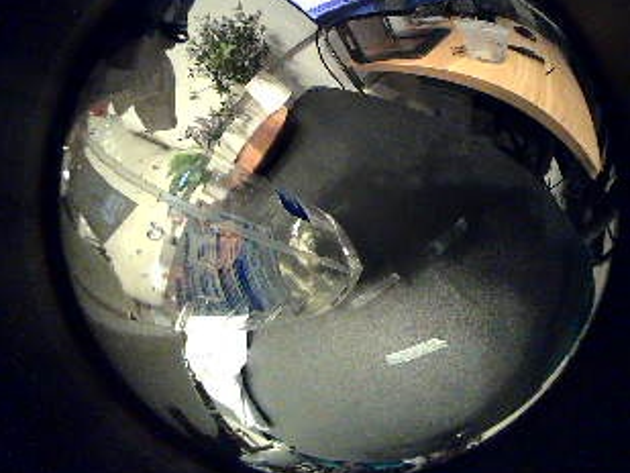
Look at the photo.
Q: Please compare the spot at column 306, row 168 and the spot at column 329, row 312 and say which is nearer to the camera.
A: the spot at column 329, row 312
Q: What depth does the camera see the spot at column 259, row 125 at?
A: 398 mm
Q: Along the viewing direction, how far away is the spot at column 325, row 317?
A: 155 mm
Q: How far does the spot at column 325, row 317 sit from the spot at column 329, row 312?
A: 7 mm
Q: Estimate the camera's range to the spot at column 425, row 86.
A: 262 mm
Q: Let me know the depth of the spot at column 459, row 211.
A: 90 mm
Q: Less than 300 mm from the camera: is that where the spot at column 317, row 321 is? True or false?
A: true
